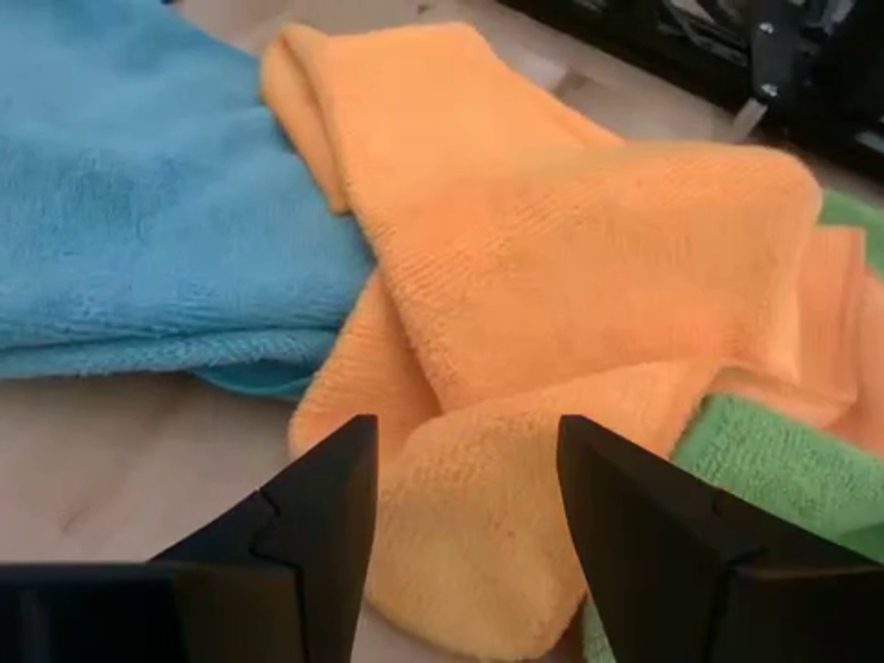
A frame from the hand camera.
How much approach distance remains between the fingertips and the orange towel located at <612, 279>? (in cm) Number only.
5.8
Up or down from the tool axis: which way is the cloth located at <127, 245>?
up
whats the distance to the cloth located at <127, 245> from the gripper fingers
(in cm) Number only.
10.1
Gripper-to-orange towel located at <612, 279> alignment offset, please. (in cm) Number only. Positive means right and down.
4.1, -1.4
